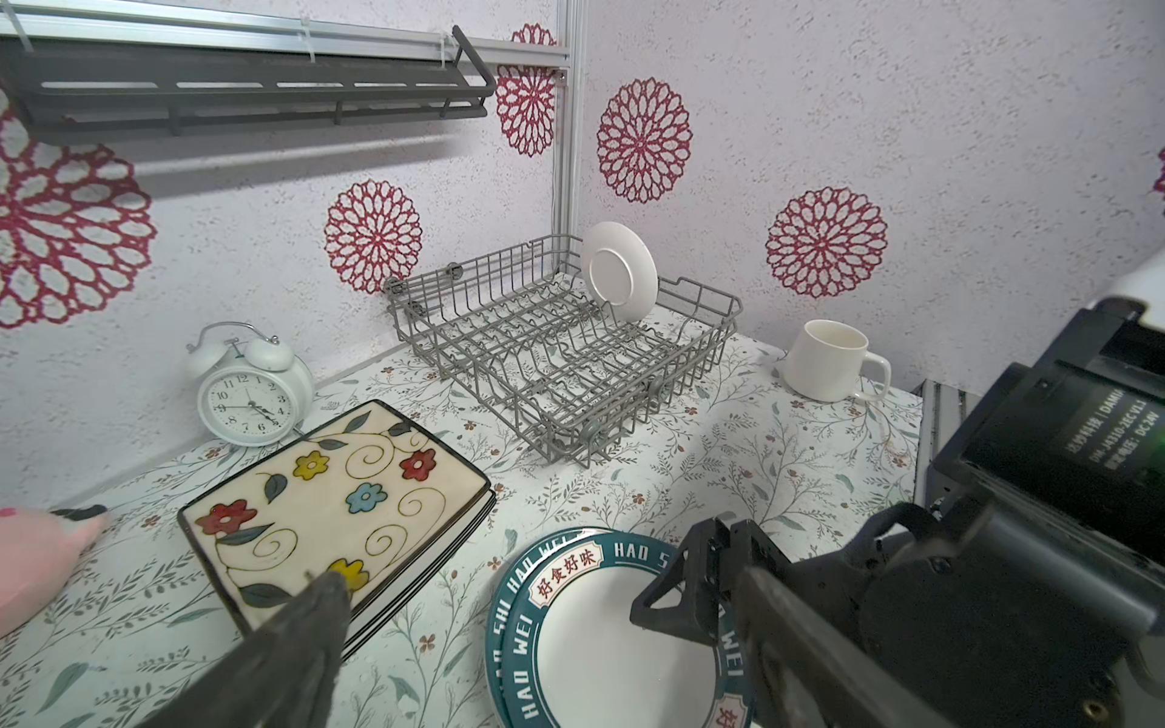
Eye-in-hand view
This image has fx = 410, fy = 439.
[request] Ignoring the half of the frame that the cream mug is missing from, which half remains to look at, left or right?
[reply] right
[request] In a list sorted by increasing x-coordinate, would an object exactly at the image centre come after or before the cream mug?
[reply] before
